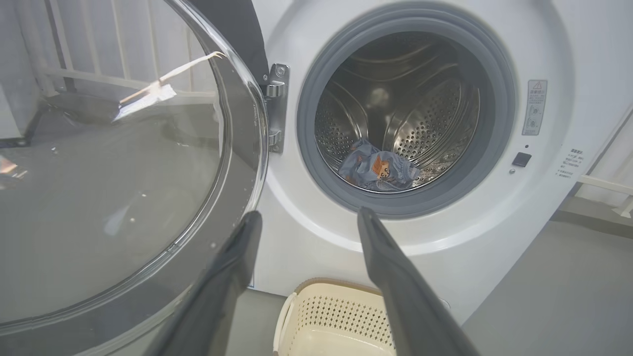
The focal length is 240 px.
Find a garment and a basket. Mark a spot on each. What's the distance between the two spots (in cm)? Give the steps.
Garment: pixel (381, 172), depth ≈ 51.8 cm
Basket: pixel (333, 323), depth ≈ 54.5 cm
Difference across the image ≈ 35.3 cm
Depth difference = 54.5 - 51.8 = 2.7 cm
Total distance = sqrt(difference across the image^2 + depth difference^2) = sqrt(35.3^2 + 2.7^2) = 35.4 cm
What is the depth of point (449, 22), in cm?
29.7
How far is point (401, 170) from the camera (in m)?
0.503
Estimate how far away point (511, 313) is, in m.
0.639
